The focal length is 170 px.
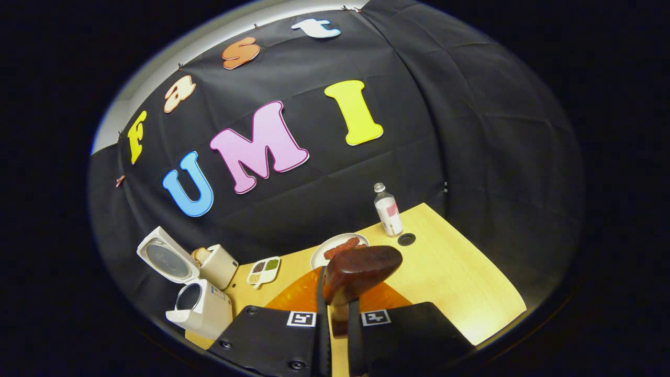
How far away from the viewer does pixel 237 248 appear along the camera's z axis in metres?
0.702

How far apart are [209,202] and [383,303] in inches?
32.00

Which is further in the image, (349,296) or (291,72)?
(291,72)

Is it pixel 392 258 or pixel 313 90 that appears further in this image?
pixel 313 90

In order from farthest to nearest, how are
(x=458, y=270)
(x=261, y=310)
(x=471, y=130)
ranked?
1. (x=471, y=130)
2. (x=458, y=270)
3. (x=261, y=310)

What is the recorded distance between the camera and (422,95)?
60.1 cm

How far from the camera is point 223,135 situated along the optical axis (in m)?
0.540

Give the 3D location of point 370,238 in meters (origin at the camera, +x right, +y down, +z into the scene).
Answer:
(0.117, 0.174, 0.542)

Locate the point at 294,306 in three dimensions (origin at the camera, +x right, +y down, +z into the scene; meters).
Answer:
(-0.023, 0.072, 0.072)

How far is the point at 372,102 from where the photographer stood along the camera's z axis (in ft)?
1.940

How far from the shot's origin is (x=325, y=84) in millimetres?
544

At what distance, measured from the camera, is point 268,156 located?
60.4 centimetres

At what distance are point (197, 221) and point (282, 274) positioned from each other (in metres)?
0.548

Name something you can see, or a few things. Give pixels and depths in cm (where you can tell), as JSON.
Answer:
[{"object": "bottle", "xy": [389, 210], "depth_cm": 45.9}, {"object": "rice cooker", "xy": [196, 303]}, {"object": "wooden spoon", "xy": [361, 269], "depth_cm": 6.1}]

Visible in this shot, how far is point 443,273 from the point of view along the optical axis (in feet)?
0.945

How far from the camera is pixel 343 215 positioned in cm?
72.5

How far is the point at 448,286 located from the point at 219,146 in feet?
2.968

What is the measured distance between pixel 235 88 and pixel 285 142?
1.269 feet
